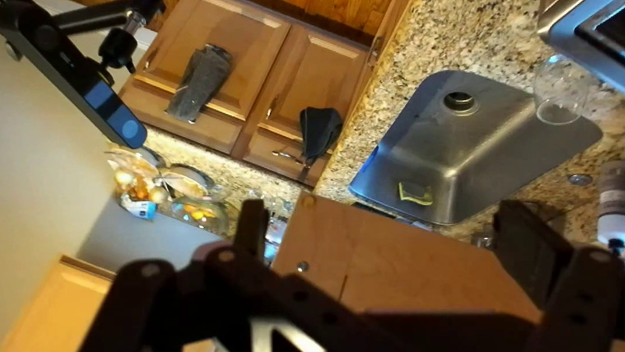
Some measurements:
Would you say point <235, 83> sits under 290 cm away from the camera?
yes
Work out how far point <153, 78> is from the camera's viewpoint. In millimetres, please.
Around 1960 mm.
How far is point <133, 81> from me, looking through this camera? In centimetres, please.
Maybe 195.0 cm.
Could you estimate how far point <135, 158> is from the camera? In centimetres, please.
209.8 cm or so.
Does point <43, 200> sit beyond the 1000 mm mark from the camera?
yes
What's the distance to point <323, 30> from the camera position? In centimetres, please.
Approximately 209.2 cm.
